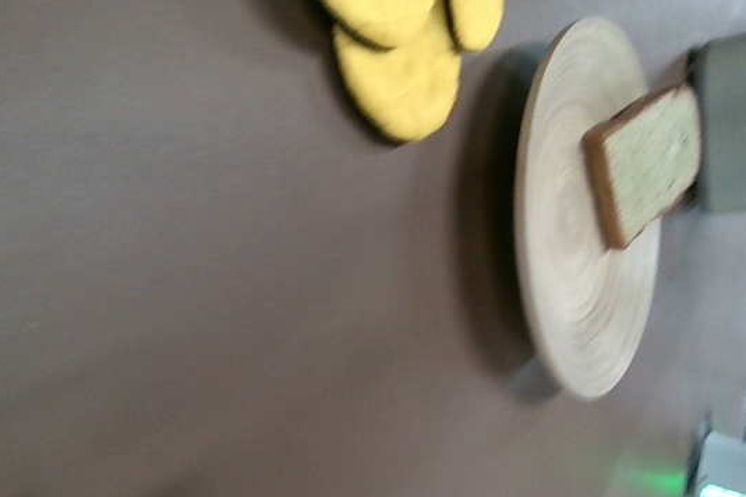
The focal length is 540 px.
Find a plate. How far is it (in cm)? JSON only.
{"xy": [586, 292], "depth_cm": 45.4}
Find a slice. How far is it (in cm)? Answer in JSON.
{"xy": [484, 13], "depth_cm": 29.8}
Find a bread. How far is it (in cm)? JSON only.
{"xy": [642, 152], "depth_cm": 47.0}
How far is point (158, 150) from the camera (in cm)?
19.9
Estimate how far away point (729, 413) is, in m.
1.19
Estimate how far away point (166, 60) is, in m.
0.20
